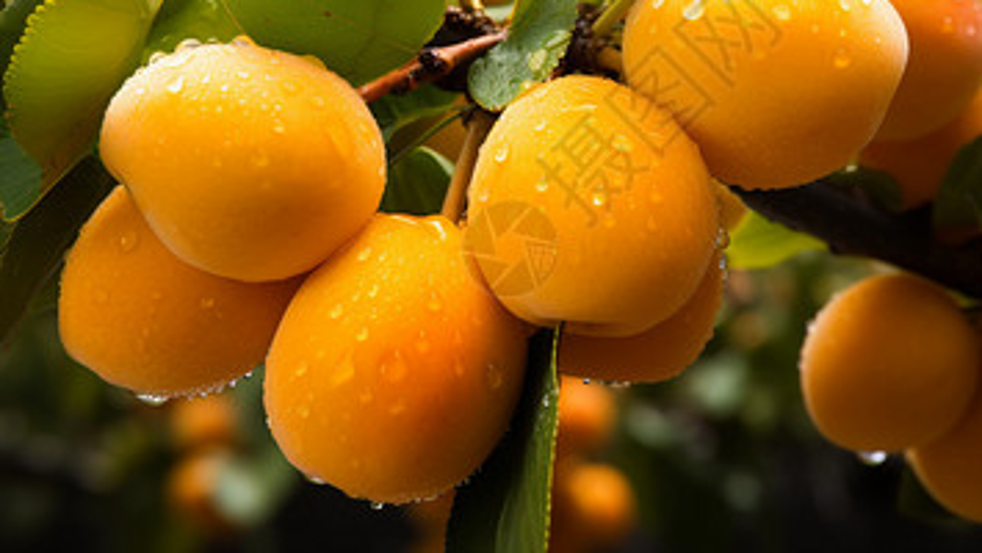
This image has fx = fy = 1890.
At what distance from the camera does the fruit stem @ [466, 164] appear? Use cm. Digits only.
34.4
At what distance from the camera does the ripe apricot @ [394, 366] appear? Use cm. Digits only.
30.8
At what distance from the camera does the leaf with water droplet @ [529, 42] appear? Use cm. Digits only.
33.4
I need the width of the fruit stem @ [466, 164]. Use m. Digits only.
0.004
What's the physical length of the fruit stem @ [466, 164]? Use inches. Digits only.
0.8
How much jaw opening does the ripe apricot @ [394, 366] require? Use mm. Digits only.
48
